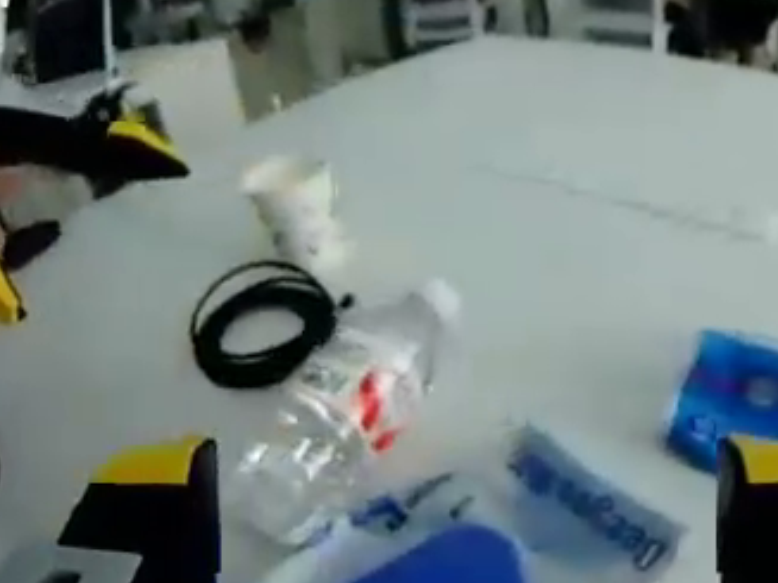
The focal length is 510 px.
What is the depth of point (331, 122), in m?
0.72
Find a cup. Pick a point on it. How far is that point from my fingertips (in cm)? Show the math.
Where the fingertips would meet: pixel (502, 431), depth ≈ 12.8 cm
Cup: pixel (293, 189), depth ≈ 35.8 cm
Forward = object depth − fingertip depth = 35.8 − 12.8 = 23.0 cm
Right of the fingertips ≈ -13.4 cm
Down from the fingertips ≈ -8.2 cm
Total distance = √(forward² + right² + down²) = √(23.0² + (-13.4)² + (-8.2)²) = 27.9 cm
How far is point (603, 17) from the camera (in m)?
2.30
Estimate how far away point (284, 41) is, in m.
4.32
